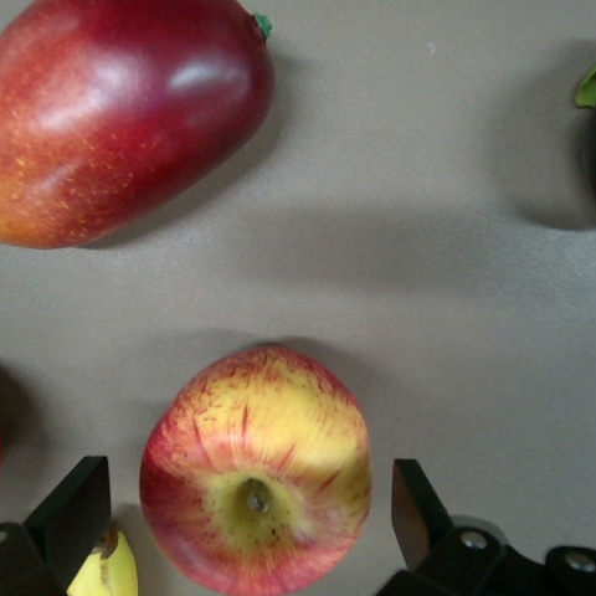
How far should the hand move laterally to line up with the apple at x=255, y=488? Don't use digits. -> Three millimetres right.
